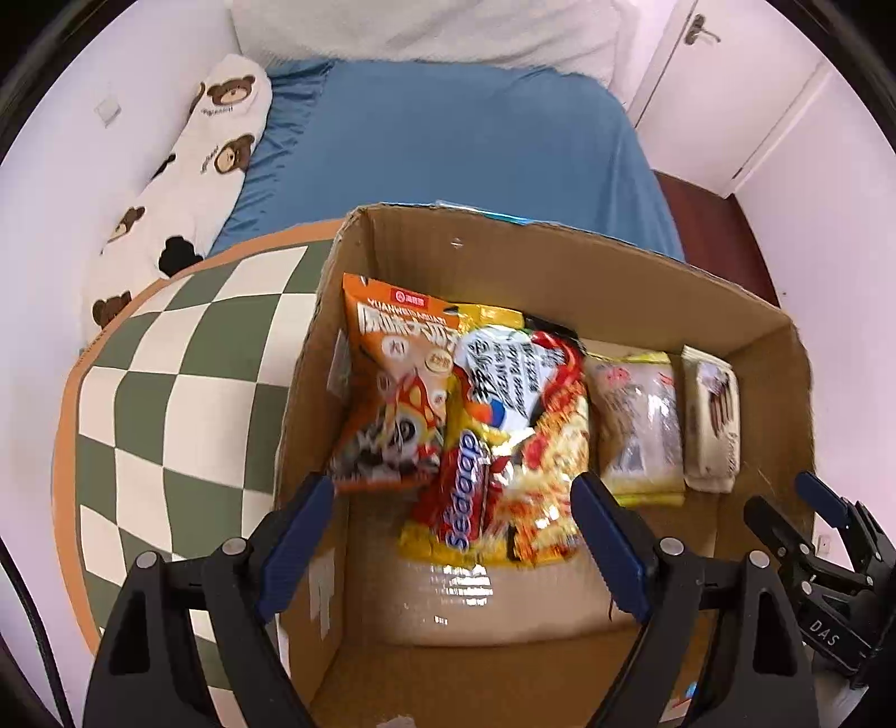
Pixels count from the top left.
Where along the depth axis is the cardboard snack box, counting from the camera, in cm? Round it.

19

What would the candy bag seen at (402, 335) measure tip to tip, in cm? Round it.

11

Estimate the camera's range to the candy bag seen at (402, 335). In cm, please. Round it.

16

